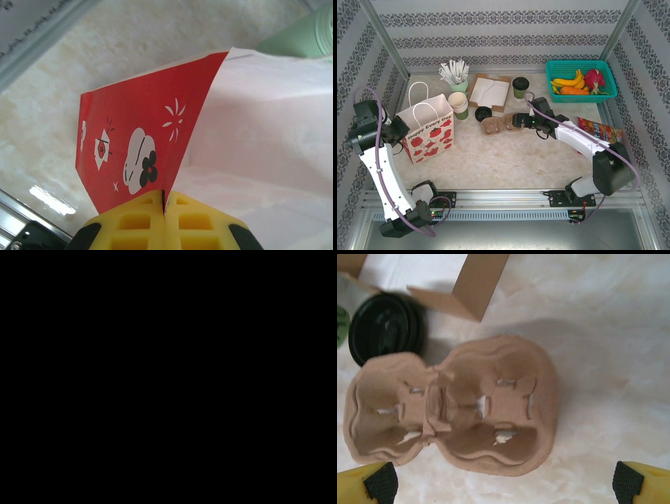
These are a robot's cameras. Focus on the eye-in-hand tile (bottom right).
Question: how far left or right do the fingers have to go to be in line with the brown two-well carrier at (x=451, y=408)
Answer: From here, 1.9 inches to the left.

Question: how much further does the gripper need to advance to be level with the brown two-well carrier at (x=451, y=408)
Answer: The brown two-well carrier at (x=451, y=408) is 4.3 inches ahead.

